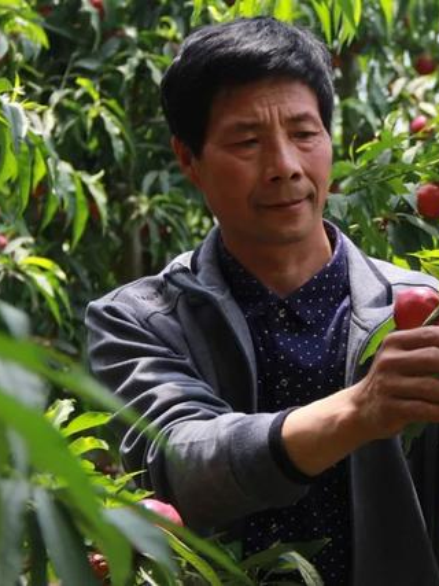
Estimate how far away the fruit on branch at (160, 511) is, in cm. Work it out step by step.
Opposite edges: (140, 502), (183, 525)
Real span ≈ 4.4 cm
Apparent span = √((183 - 140)² + (525 - 502)²) = 49 px
Focal length ≈ 1480 px
Distance = focal length · real span / apparent span = 1480 · 4.4 / 49 = 132.9 cm
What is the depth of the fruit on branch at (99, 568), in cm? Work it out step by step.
Opposite edges: (92, 552), (106, 578)
Real span ≈ 2.6 cm
Apparent span = √((106 - 92)² + (578 - 552)²) = 30 px
Distance = focal length · real span / apparent span = 1480 · 2.6 / 30 = 128.3 cm
